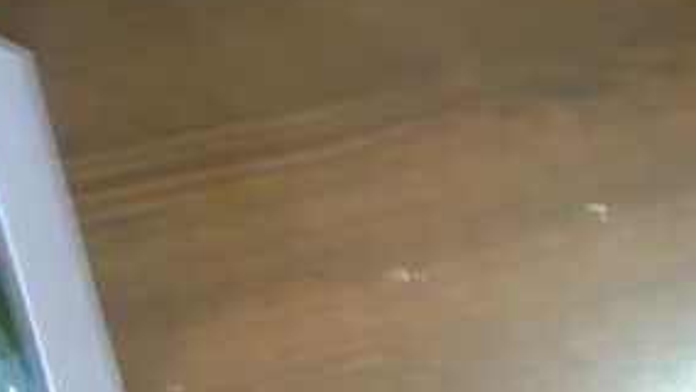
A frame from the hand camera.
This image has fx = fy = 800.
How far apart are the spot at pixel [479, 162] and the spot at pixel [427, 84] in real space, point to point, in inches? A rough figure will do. Straight line: 2 inches.
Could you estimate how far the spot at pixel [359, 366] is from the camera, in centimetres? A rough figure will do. Somewhere near 41 centimetres.
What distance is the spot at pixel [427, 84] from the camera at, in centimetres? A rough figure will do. Roughly 41 centimetres from the viewpoint.
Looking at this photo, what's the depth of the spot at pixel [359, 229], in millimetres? The spot at pixel [359, 229] sits about 408 millimetres away.
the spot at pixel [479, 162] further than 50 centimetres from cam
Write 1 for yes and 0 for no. 0
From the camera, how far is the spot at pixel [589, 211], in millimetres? About 411 millimetres from the camera.
